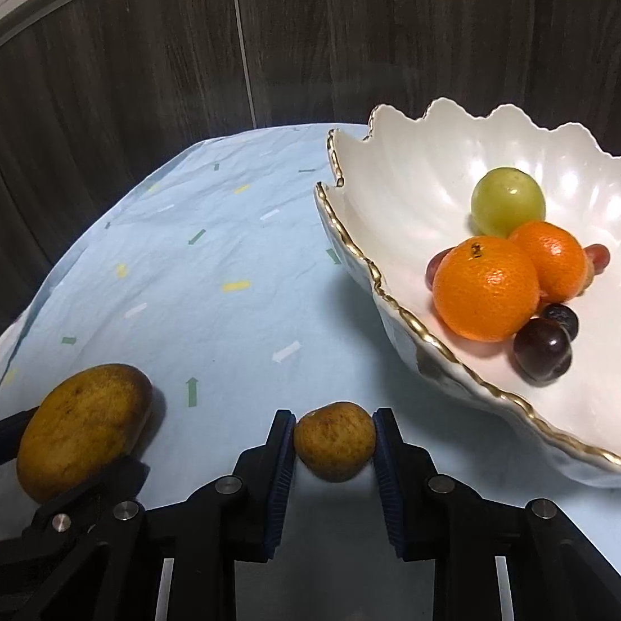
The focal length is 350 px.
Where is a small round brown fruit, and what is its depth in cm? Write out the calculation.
Position in the image: (336, 440)
Endpoints: (298, 457), (375, 428)
Size in pixels = √((375 − 298)² + (457 − 428)²) = 82 px
Physical size ≈ 2.6 cm
Distance from the camera = focal length × physical size / size in pixels = 350 × 2.6 / 82 = 11.1 cm
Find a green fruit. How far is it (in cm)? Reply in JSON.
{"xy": [508, 210], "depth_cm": 16.7}
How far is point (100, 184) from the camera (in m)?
0.381
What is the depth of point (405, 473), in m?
0.081
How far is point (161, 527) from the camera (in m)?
0.063
